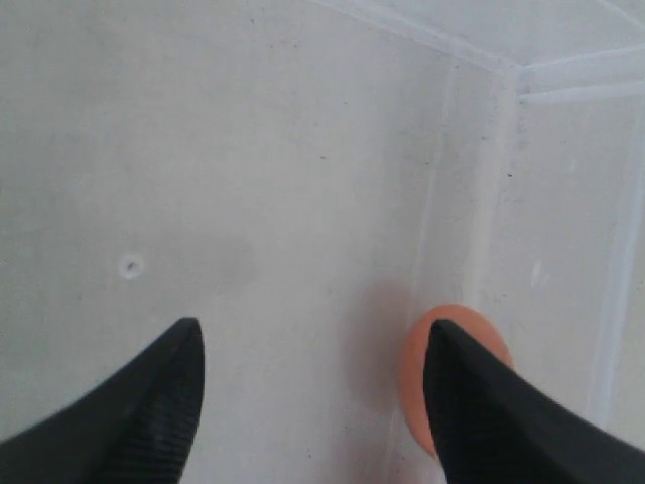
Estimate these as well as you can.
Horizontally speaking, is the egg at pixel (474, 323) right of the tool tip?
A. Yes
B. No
A. Yes
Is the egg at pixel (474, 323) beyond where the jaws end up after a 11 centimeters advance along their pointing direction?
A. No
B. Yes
A. No
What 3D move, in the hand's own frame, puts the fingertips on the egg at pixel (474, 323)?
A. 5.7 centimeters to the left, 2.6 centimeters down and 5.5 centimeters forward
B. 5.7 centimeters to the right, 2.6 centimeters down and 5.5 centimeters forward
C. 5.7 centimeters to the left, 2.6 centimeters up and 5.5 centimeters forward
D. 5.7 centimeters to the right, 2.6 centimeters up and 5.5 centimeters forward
B. 5.7 centimeters to the right, 2.6 centimeters down and 5.5 centimeters forward
